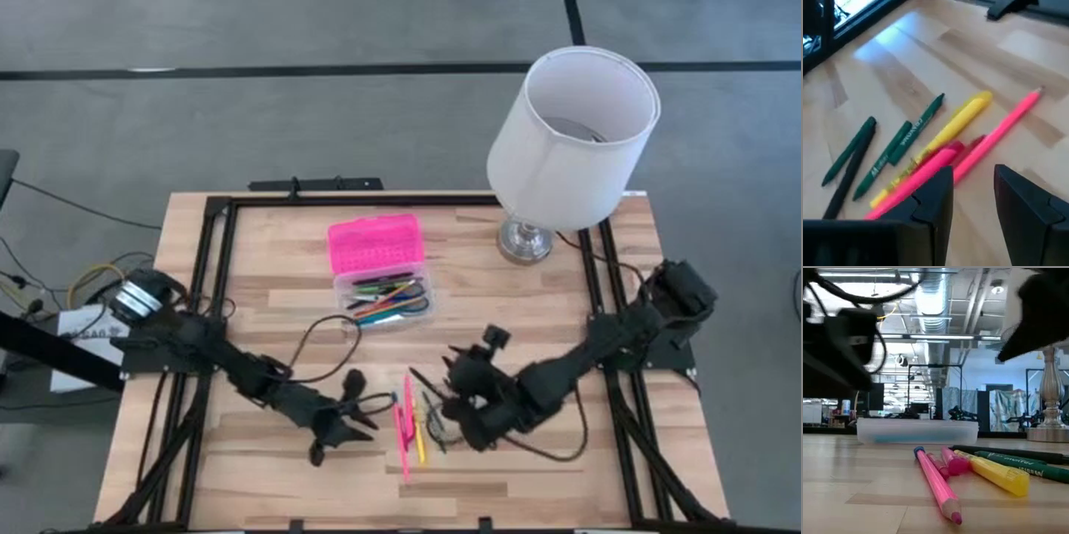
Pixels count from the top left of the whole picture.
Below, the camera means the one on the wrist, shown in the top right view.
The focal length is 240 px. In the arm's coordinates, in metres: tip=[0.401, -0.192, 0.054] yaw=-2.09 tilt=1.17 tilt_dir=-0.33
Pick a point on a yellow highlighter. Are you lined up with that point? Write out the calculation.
Yellow highlighter: at (963, 121)
Where the gripper would land if lowered vertically: (1007, 225)
Error right in the picture ~ -0.021 m
Error up in the picture ~ 0.089 m
Picture right, in the arm's axes = (cos(yaw), sin(yaw)) = (cos(-2.09), sin(-2.09)) = (-0.496, -0.868)
Picture up, in the arm's axes = (-sin(yaw), cos(yaw)) = (0.868, -0.496)
Move = error right * picture right + error up * picture up = -0.021 * (-0.496, -0.868) + 0.089 * (0.868, -0.496) = (0.088, -0.026) m
Target = tip + move = (0.401, -0.192) + (0.088, -0.026) = (0.489, -0.218) m
Length of the move = sqrt(0.088**2 + (-0.026)**2) = 0.092 m
Lined up (within 0.02 m)? 0.092 >= 0.02, so no
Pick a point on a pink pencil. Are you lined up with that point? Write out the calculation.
Pink pencil: at (999, 133)
Where the gripper would land if lowered vertically: (1007, 225)
Error right in the picture ~ 0.007 m (as if seen from straight overhead; perspective puts the point's pixel left of the landing spot)
Error up in the picture ~ 0.068 m
Picture right, in the arm's axes = (cos(yaw), sin(yaw)) = (cos(-2.09), sin(-2.09)) = (-0.496, -0.868)
Picture up, in the arm's axes = (-sin(yaw), cos(yaw)) = (0.868, -0.496)
Move = error right * picture right + error up * picture up = 0.007 * (-0.496, -0.868) + 0.068 * (0.868, -0.496) = (0.056, -0.040) m
Target = tip + move = (0.401, -0.192) + (0.056, -0.040) = (0.457, -0.232) m
Length of the move = sqrt(0.056**2 + (-0.040)**2) = 0.069 m
Lined up (within 0.02 m)? 0.069 >= 0.02, so no
